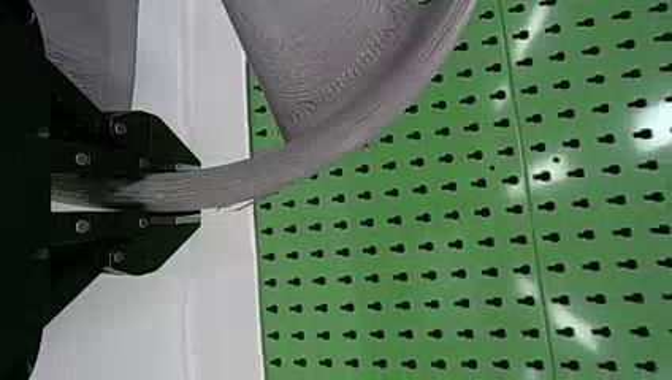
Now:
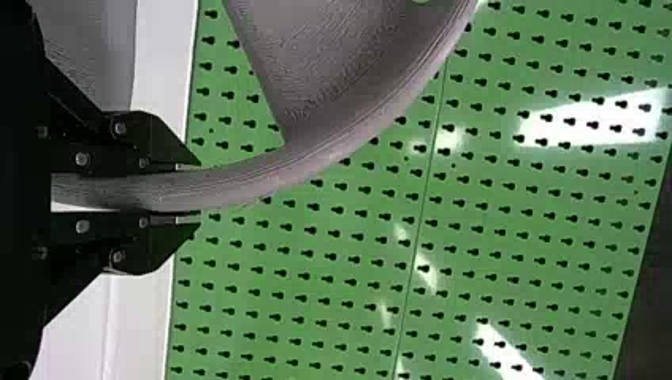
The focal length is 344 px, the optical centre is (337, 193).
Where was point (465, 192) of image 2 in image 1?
[590, 220]
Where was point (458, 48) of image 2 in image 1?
[521, 60]
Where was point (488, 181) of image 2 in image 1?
[620, 200]
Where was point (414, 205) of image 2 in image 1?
[524, 250]
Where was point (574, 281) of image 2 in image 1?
out of view
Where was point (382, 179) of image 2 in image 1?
[474, 226]
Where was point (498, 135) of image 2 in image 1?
[610, 139]
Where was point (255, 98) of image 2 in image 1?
hidden
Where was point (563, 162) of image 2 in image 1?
out of view
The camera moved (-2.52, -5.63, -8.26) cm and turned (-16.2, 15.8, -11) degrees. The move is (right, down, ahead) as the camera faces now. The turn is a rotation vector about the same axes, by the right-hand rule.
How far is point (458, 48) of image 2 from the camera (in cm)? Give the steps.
Match in image 1: (521, 60)
Lens distortion: small
With the camera's turn undone = (521, 60) rotated by (16.2, -15.8, 11) degrees = (460, -11)
Shift in y = -11 - 48 = -59 px
Pixels from centre = -11 - 193 = -204 px
Depth = (focal length * move down - pixels from centre * move ahead) / shift = (344 * (-5.63) - (-204) * (-8.26)) / (-59) = (-1936.72 - 1685.04) / (-59) = -3621.76 / (-59) = 61.4 cm
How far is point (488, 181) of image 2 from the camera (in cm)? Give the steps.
Match in image 1: (620, 200)
Lens distortion: small
With the camera's turn undone = (620, 200) rotated by (16.2, -15.8, 11) degrees = (493, 146)
Shift in y = 146 - 181 = -35 px
Pixels from centre = 146 - 193 = -47 px
Depth = (focal length * move down - pixels from centre * move ahead) / shift = (344 * (-5.63) - (-47) * (-8.26)) / (-35) = (-1936.72 - 388.22) / (-35) = -2324.94 / (-35) = 66.4 cm
